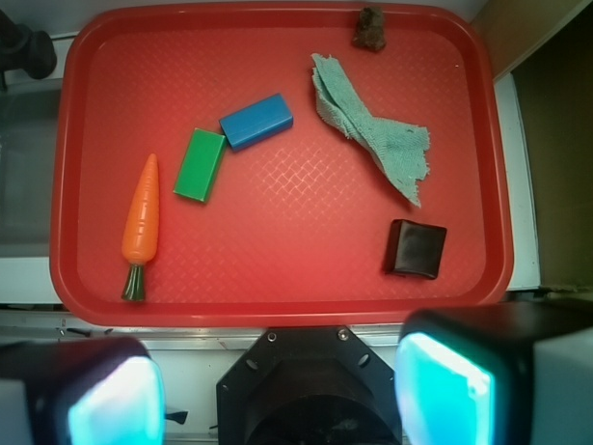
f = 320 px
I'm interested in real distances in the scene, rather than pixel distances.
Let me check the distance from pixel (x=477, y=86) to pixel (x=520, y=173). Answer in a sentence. The vector from pixel (x=477, y=86) to pixel (x=520, y=173) has a length of 0.097 meters.
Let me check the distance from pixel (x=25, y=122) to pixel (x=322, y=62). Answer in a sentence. The vector from pixel (x=25, y=122) to pixel (x=322, y=62) has a length of 0.300 meters.
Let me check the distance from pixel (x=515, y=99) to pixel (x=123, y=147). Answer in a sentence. The vector from pixel (x=515, y=99) to pixel (x=123, y=147) has a length of 0.397 meters.
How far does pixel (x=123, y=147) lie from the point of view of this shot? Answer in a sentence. Pixel (x=123, y=147) has a depth from the camera of 0.289 meters.
